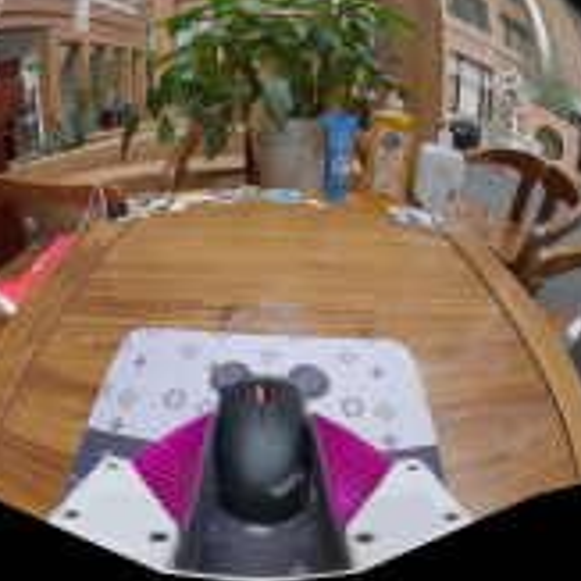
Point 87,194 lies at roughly 66.2 cm from the camera.
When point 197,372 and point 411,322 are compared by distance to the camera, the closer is point 197,372.
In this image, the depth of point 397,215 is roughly 49.6 cm.
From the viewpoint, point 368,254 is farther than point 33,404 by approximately 22.2 cm.
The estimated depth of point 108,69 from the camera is 412.3 cm.
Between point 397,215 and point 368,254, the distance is 14.5 cm.
